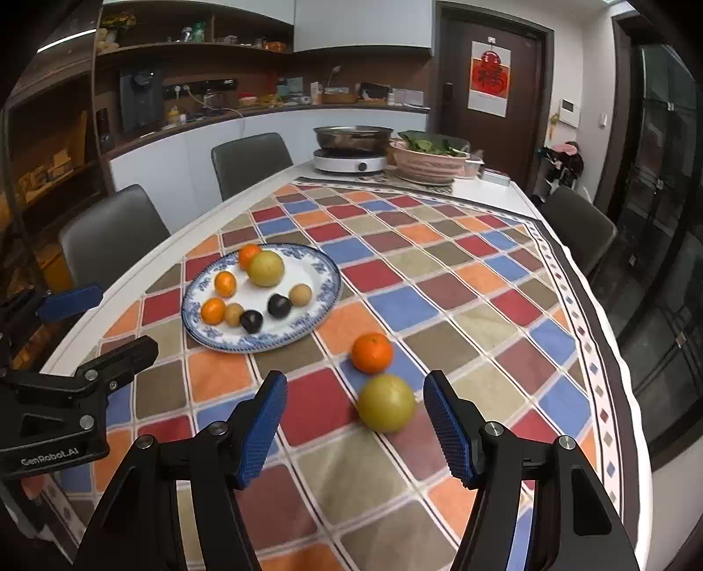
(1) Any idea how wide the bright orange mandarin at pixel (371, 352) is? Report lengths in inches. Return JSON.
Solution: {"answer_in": 1.6}
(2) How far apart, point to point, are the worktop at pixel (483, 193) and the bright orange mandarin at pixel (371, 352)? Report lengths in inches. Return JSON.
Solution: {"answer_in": 29.0}
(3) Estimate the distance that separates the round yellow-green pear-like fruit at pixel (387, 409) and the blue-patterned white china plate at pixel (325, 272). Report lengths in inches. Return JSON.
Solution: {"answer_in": 8.6}
